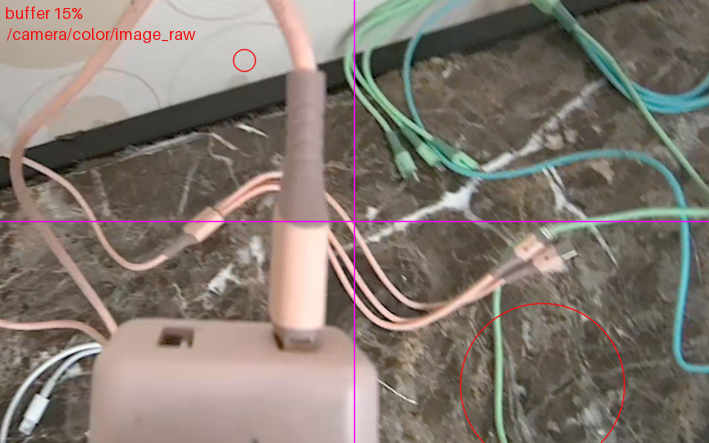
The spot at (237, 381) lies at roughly 7.6 cm from the camera.
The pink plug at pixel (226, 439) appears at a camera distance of 7.5 cm.
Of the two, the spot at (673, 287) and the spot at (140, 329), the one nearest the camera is the spot at (140, 329).
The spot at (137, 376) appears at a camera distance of 7.3 cm.
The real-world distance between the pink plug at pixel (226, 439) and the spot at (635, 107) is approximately 44.1 cm.
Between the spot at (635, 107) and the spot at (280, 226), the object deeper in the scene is the spot at (635, 107).
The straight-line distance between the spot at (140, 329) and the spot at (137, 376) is 1.1 cm.
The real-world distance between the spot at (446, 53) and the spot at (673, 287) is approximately 19.8 cm.
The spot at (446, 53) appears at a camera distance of 43.5 cm.
